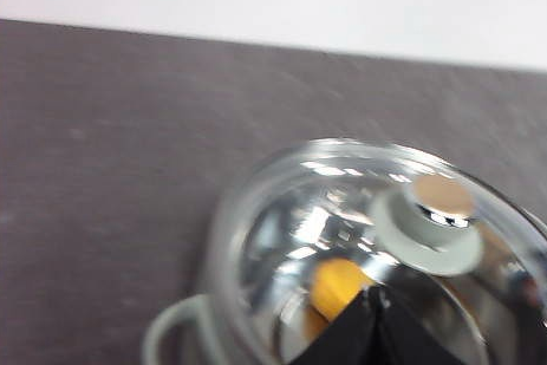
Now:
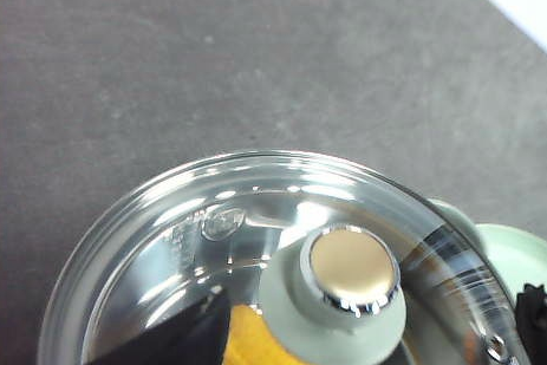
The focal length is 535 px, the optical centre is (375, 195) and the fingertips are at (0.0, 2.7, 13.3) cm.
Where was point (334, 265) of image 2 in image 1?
[430, 194]
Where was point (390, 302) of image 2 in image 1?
[467, 229]
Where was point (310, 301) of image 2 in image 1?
[410, 214]
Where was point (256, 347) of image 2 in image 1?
[347, 279]
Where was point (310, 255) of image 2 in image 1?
[413, 187]
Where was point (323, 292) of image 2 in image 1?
[420, 206]
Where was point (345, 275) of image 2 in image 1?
[437, 202]
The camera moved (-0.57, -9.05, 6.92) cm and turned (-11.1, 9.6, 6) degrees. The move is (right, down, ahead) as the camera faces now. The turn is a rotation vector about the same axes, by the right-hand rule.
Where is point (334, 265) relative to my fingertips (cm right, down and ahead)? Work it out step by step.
In image 1: (430, 194)
Lens distortion: small
With the camera's turn undone = (430, 194) rotated by (11.1, -9.6, -6) degrees = (334, 88)
Disparity in y = 88 − 265 = -177 px
Pixels from centre = 88 − 195 = -107 px
Depth = (focal length × move down − pixels from centre × move ahead) ÷ disparity = (535 × (-9.05) − (-107) × 6.92) ÷ (-177) = (-4841.75 − (-740.44)) ÷ (-177) = -4101.31 ÷ (-177) = 23.2 cm
Right of the camera = (x − centre x) × depth ÷ focal length = (334 − 375) × 23.2 ÷ 535 = -1.8 cm
Down from the camera = (y − centre y) × depth ÷ focal length = (265 − 195) × 23.2 ÷ 535 = 3.0 cm
Offset = (right, down, depth) − fingertips = (-1.8, 3.0, 23.2) − (0.0, 2.7, 13.3) = (-1.8, 0.3, 9.9) cm
Would the fingertips close on that exact spot? no
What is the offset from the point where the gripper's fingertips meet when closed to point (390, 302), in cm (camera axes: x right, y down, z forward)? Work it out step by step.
In image 1: (467, 229)
Lens distortion: small
With the camera's turn undone = (467, 229) rotated by (11.1, -9.6, -6) degrees = (374, 120)
Disparity in y = 120 − 302 = -182 px
Pixels from centre = 120 − 195 = -75 px
Depth = (focal length × move down − pixels from centre × move ahead) ÷ disparity = (535 × (-9.05) − (-75) × 6.92) ÷ (-182) = (-4841.75 − (-519)) ÷ (-182) = -4322.75 ÷ (-182) = 23.8 cm
Right of the camera = (x − centre x) × depth ÷ focal length = (390 − 375) × 23.8 ÷ 535 = 0.7 cm
Down from the camera = (y − centre y) × depth ÷ focal length = (302 − 195) × 23.8 ÷ 535 = 4.8 cm
Offset = (right, down, depth) − fingertips = (0.7, 4.8, 23.8) − (0.0, 2.7, 13.3) = (0.7, 2.1, 10.5) cm
Would the fingertips close on that exact spot? no
